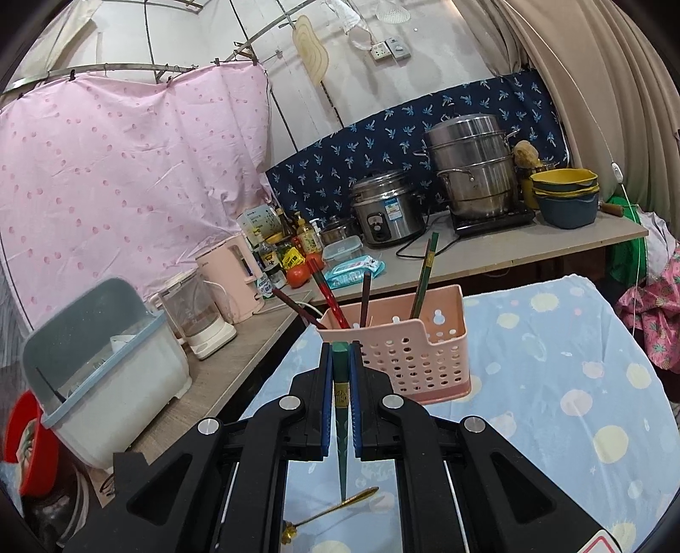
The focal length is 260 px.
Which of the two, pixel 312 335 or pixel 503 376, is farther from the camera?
pixel 312 335

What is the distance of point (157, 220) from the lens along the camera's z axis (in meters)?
0.702

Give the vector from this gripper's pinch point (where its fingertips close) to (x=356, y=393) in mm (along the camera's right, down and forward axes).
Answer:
(4, -1, -47)

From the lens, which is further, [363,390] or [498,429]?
[498,429]

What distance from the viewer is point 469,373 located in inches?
13.45

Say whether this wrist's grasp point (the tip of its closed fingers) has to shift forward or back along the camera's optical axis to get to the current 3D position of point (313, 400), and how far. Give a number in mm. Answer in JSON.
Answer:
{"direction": "back", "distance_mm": 49}

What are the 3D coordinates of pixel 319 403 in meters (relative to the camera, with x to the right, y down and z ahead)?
(-0.007, 0.038, 0.079)

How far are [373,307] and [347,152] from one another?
0.963 meters

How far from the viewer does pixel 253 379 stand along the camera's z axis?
528mm

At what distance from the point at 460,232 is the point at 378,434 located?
2.611 feet

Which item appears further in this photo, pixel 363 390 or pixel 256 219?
pixel 256 219

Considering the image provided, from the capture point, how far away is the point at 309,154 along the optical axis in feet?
3.742

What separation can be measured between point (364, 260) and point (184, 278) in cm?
52.5

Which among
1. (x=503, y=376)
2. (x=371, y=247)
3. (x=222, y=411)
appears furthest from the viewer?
(x=371, y=247)

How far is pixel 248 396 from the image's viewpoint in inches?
19.71

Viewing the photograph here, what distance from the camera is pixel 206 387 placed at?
0.483 metres

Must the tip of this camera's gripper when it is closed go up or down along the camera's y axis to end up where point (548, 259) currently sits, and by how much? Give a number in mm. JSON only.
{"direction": "up", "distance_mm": 109}

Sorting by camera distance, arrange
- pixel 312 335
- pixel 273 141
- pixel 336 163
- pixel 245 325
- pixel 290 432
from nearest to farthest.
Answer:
pixel 290 432 → pixel 312 335 → pixel 245 325 → pixel 336 163 → pixel 273 141

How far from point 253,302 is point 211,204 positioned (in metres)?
0.507

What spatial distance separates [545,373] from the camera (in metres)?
0.268

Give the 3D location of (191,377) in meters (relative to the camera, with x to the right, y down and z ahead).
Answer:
(-0.366, 0.224, 0.540)

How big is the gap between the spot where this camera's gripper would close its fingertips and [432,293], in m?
0.227

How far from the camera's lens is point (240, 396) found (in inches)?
19.03

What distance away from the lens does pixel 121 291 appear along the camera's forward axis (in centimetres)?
48.5

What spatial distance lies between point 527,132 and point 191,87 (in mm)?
1465

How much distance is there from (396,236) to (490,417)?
73.1 cm

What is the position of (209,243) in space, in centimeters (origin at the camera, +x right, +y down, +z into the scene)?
(-51.1, -16.5, 91.7)
